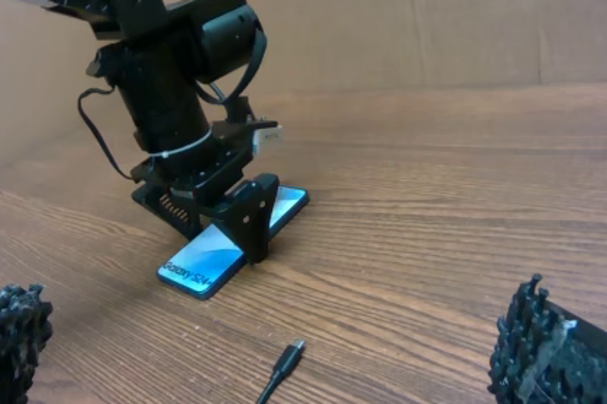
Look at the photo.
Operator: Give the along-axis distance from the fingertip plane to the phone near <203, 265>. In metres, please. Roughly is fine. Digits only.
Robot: 0.27
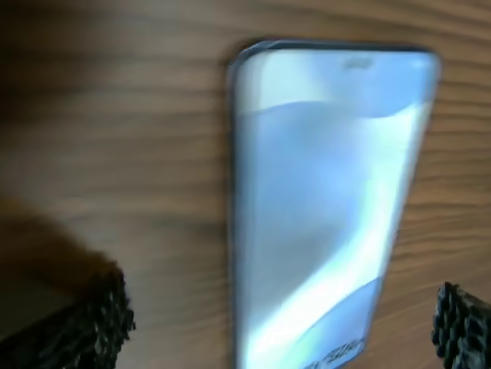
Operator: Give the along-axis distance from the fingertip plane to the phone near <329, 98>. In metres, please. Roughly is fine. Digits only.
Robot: 0.03
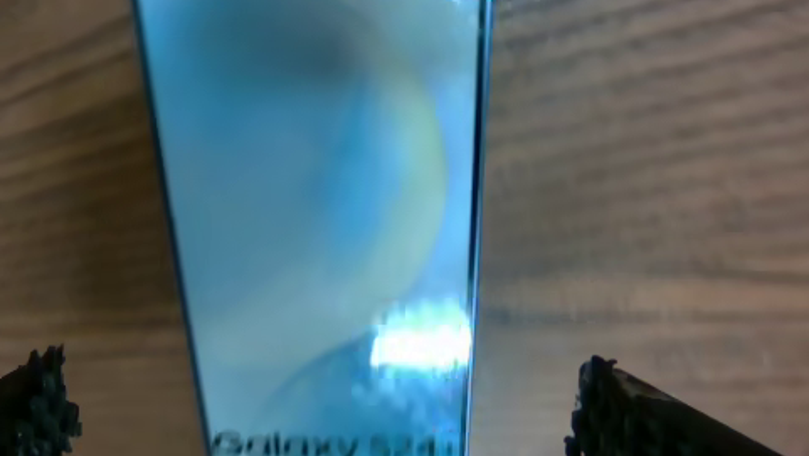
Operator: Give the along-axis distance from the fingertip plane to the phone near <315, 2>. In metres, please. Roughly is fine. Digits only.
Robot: 0.05
